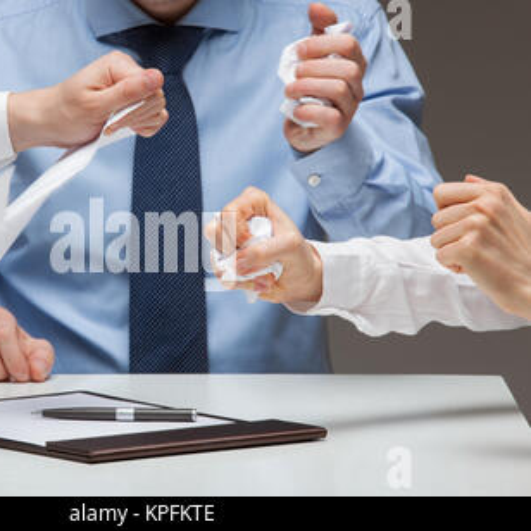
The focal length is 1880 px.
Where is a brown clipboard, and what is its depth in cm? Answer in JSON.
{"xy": [124, 440], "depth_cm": 142.0}
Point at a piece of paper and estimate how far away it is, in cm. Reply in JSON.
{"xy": [31, 418], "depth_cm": 155.2}
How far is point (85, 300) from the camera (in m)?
2.10
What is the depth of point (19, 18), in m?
2.25
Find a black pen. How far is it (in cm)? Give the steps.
Position in the image: (123, 414)
Endpoints: (42, 412), (197, 416)
Apparent span = sqrt((197 - 42)^2 + (416 - 412)^2) = 155 px
Physical span: about 12.6 cm
Depth = focal length * physical span / apparent span = 1880 * 12.6 / 155 = 152.8 cm
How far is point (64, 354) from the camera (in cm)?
210.8
